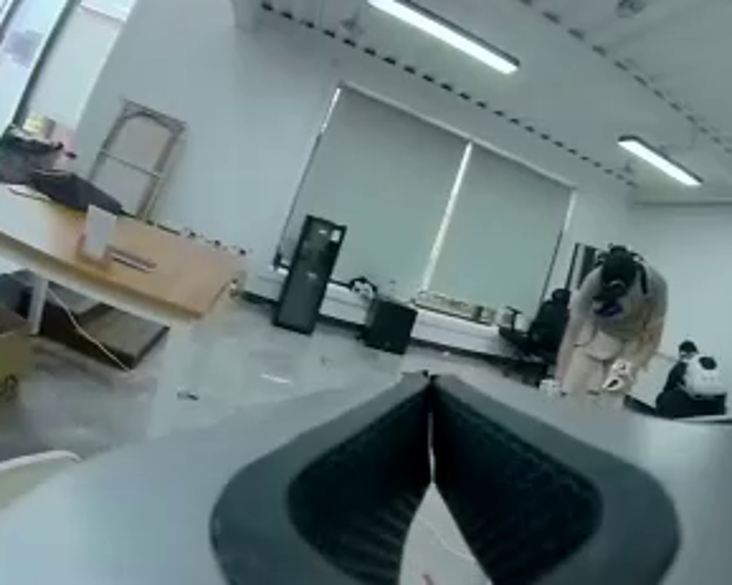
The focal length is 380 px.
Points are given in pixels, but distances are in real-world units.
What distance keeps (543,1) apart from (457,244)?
2.958 m

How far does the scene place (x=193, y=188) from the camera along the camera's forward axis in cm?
369.0

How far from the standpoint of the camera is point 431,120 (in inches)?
160.25

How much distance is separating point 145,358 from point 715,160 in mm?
4807

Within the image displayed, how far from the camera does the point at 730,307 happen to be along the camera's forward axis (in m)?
3.031

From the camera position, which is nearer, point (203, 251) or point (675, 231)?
point (203, 251)

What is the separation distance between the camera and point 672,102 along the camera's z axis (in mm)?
2329

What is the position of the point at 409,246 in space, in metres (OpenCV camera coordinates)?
(0.494, -0.519, 4.433)

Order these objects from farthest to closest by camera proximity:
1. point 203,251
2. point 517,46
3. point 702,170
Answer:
point 702,170 → point 517,46 → point 203,251

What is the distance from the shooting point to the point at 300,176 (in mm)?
3907

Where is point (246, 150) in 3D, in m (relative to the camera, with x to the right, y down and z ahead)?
(-1.264, -1.403, 3.721)

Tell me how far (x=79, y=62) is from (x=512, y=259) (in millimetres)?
5731

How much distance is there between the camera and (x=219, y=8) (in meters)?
3.234

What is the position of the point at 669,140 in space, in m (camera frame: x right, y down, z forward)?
(2.716, -1.227, 2.570)

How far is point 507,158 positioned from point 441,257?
1.531 metres

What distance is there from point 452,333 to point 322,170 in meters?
2.345

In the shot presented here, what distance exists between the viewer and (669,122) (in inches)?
94.57

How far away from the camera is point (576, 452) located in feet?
0.234

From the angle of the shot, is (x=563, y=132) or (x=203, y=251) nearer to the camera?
(x=203, y=251)

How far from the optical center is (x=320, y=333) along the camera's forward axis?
3.968 meters

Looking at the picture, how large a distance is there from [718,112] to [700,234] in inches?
72.41

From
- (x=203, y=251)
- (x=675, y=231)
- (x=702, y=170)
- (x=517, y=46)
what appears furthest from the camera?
(x=675, y=231)
